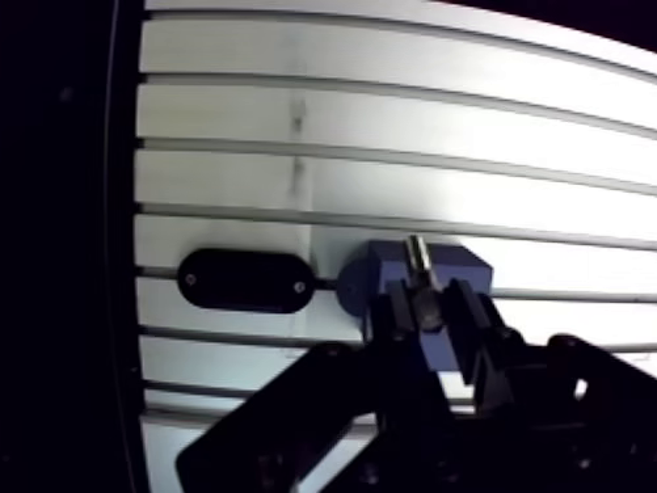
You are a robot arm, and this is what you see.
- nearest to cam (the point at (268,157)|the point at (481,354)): The point at (481,354).
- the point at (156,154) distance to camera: 0.36 m.
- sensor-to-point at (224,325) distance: 0.39 m.
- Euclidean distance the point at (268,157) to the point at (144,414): 0.24 m.
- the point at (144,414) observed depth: 0.40 m.
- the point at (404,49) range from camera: 0.35 m.
